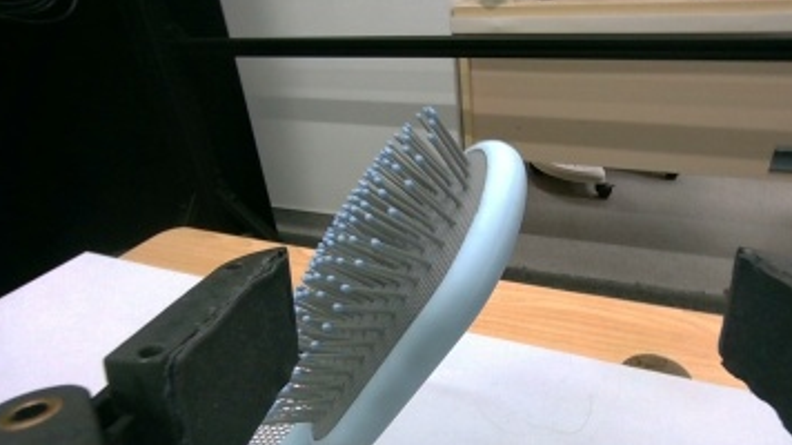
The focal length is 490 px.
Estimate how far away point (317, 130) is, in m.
1.540
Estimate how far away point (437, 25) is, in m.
1.241
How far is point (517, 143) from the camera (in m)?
1.394
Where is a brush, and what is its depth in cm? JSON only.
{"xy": [403, 272], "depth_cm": 12.3}
